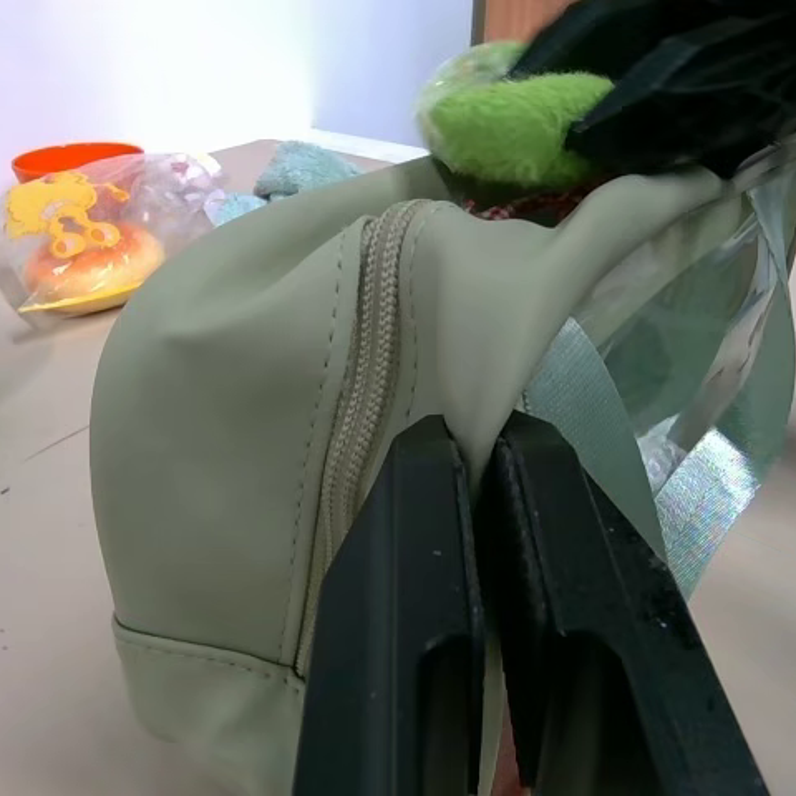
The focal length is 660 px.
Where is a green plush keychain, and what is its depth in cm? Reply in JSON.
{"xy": [496, 128], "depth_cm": 12.8}
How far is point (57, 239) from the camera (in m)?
0.385
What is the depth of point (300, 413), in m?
0.111
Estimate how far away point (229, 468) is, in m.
0.118
